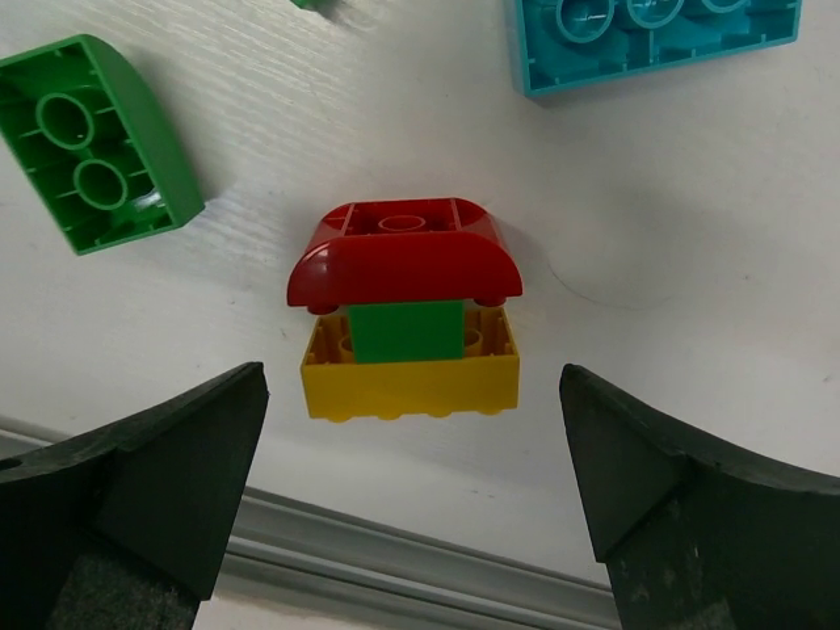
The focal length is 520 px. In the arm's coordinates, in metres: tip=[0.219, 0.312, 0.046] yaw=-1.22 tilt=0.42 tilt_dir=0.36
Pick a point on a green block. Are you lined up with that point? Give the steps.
Green block: at (85, 127)
Where the gripper would land: (411, 375)
Error right in the image: about -0.083 m
Error up in the image: about 0.068 m
Image right, in the arm's axes = (cos(yaw), sin(yaw)) = (cos(-1.22), sin(-1.22)) = (0.344, -0.939)
Image up, in the arm's axes = (-sin(yaw), cos(yaw)) = (0.939, 0.344)
Move = error right * image right + error up * image up = -0.083 * (0.344, -0.939) + 0.068 * (0.939, 0.344) = (0.035, 0.101) m
Goal = tip + move = (0.219, 0.312) + (0.035, 0.101) = (0.254, 0.413) m
Distance to move = sqrt(0.035^2 + 0.101^2) = 0.107 m
Lined up (within 0.02 m)? 0.107 >= 0.02, so no
